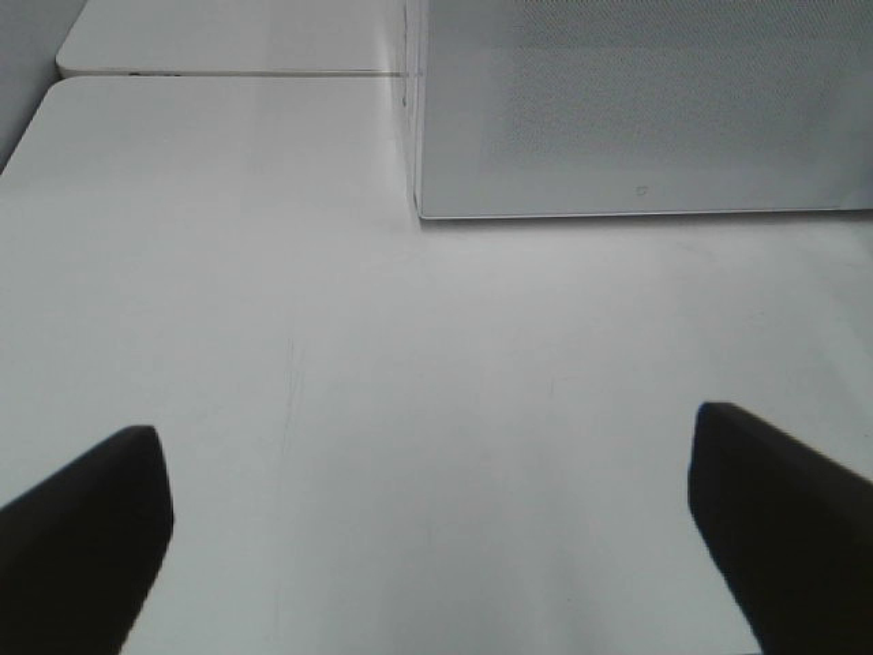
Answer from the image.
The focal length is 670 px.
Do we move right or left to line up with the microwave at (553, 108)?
right
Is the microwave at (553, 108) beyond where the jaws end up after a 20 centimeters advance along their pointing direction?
yes
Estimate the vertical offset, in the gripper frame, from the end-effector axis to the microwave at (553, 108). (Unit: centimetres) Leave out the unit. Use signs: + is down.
-3.0
